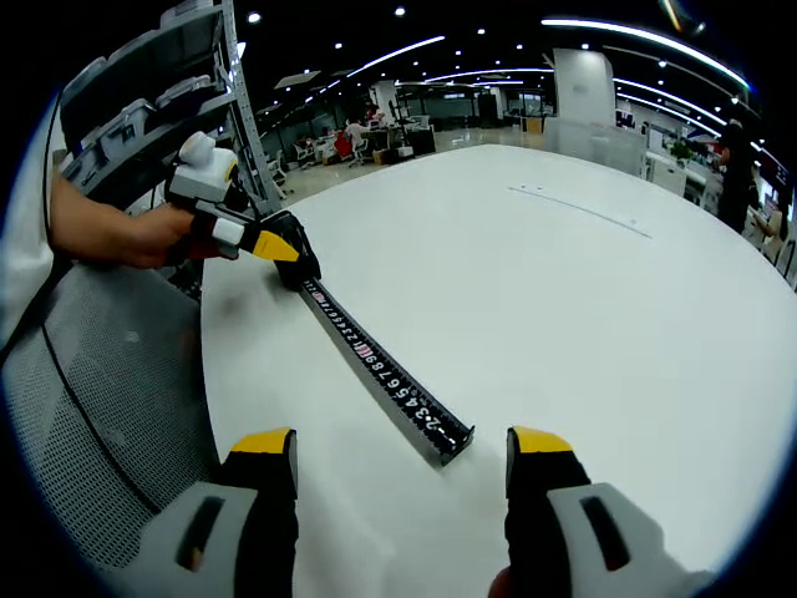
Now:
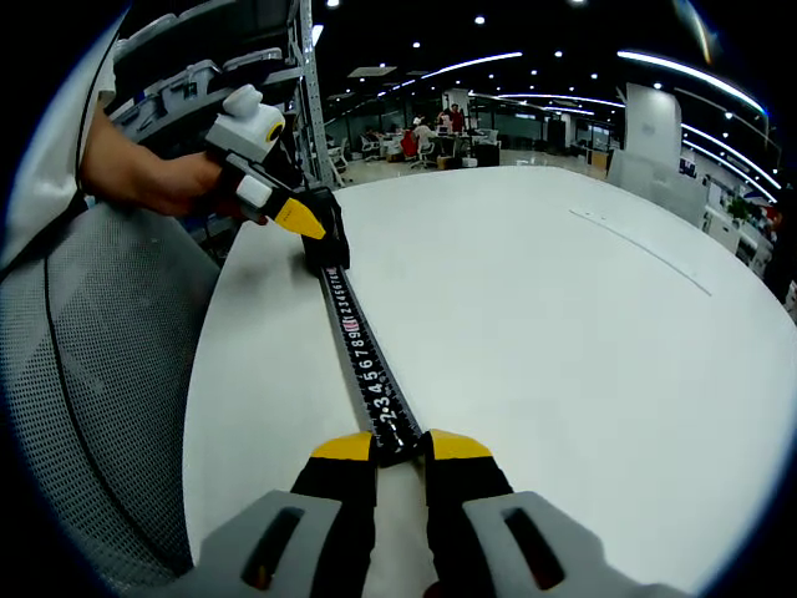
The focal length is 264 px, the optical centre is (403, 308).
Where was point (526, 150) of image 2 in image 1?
[459, 128]
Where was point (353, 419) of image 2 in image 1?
[366, 399]
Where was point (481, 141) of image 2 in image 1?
[413, 128]
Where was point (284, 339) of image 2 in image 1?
[285, 351]
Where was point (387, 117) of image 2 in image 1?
[318, 121]
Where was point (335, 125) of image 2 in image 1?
[267, 138]
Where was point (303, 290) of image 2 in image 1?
[287, 306]
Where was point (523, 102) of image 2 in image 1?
[450, 83]
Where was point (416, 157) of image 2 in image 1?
[352, 156]
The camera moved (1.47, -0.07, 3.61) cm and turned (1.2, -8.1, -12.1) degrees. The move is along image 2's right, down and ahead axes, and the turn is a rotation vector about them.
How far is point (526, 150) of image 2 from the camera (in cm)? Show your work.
In image 1: (459, 128)
Lens distortion: too large to triangulate
Depth ≈ 495.2 cm
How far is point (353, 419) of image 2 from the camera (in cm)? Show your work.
In image 1: (366, 399)
Lens distortion: too large to triangulate
Depth ≈ 14.0 cm
